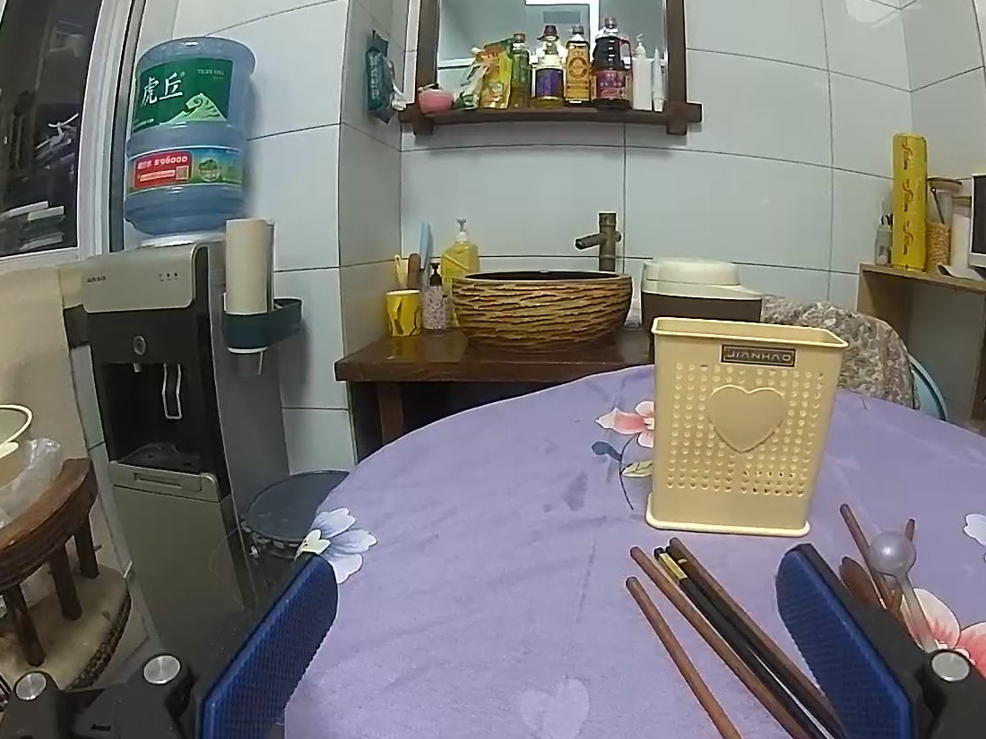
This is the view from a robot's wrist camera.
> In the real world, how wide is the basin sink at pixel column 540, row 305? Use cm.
About 15.4cm
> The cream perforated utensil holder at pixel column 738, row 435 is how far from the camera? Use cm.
About 38.3cm
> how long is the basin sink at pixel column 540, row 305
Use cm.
About 34.9cm
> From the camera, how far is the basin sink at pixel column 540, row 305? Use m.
About 1.013m
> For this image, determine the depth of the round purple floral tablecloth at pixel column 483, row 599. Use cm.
About 33.1cm
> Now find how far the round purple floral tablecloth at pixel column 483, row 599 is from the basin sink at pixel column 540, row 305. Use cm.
About 74.4cm
